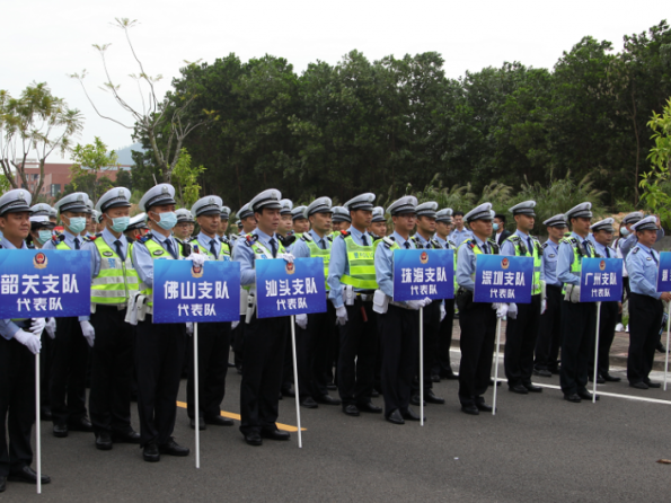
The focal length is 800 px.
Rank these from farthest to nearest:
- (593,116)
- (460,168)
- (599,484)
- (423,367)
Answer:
(460,168) → (593,116) → (423,367) → (599,484)

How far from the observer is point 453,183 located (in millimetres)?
39032

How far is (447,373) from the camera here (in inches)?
423

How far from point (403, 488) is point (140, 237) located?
3039 millimetres

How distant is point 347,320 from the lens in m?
8.36

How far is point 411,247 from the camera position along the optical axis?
8.17 meters

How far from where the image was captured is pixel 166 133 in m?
43.3

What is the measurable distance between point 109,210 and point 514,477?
13.9ft

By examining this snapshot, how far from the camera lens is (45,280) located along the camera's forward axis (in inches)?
228

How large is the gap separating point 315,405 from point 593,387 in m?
3.24

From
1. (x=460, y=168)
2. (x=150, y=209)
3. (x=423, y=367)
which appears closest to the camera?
(x=150, y=209)

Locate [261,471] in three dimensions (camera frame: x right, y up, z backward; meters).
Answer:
(-0.58, -1.70, -6.16)

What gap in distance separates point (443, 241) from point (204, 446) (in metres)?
4.42

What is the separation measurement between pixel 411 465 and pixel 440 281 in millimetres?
2169

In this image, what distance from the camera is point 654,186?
15.3 metres

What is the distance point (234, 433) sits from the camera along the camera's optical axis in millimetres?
7444

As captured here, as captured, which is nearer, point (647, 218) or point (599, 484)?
point (599, 484)

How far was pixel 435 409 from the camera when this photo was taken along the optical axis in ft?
27.9

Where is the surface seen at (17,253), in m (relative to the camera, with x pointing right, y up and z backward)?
(-2.30, -0.01, -5.68)

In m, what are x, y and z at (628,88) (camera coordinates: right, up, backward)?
(11.59, 6.47, -31.81)

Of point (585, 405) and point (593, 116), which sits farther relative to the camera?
point (593, 116)

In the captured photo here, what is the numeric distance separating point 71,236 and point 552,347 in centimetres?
646

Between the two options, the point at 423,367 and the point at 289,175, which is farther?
the point at 289,175
